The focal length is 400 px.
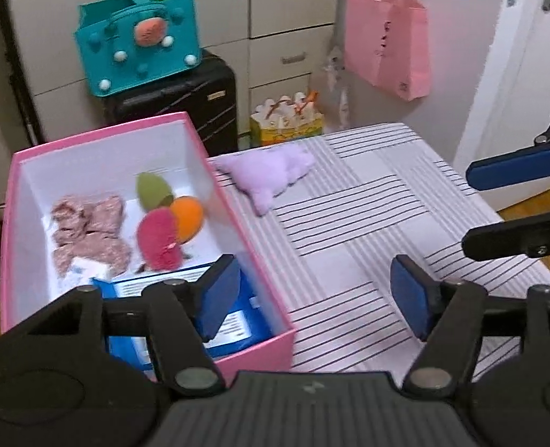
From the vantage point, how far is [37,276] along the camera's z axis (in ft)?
1.142

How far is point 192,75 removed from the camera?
96.5cm

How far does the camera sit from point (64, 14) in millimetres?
830

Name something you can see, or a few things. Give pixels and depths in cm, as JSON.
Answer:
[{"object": "striped table", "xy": [387, 214], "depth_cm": 48.0}, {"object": "lilac plush toy", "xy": [272, 174], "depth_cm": 47.7}]

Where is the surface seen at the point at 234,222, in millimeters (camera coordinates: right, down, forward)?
(-33, -1, 328)

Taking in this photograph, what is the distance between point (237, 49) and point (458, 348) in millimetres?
1269

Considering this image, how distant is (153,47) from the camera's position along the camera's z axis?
2.825 ft

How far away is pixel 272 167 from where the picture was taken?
1.580ft

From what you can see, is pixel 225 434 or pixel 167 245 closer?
pixel 225 434

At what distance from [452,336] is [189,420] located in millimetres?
55

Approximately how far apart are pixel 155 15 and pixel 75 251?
65.0 cm

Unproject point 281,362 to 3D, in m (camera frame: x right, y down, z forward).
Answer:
(0.004, 0.102, 0.280)

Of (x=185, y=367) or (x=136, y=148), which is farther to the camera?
(x=136, y=148)

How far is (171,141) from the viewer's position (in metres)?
0.439

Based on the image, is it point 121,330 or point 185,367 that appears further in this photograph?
point 121,330

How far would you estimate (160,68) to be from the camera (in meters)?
0.908

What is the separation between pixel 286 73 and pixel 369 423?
141.8cm

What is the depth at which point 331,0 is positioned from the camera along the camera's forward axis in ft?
3.989
